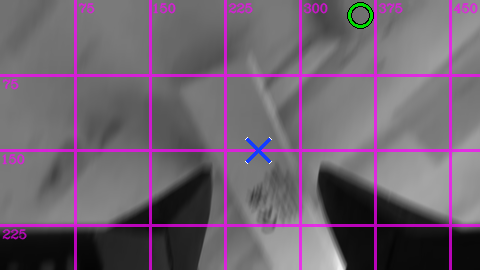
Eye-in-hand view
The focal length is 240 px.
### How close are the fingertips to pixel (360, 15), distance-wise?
about 74mm

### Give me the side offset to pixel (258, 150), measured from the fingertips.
5mm left

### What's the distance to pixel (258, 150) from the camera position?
about 102mm

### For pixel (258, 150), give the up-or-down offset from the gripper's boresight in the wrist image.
14mm up

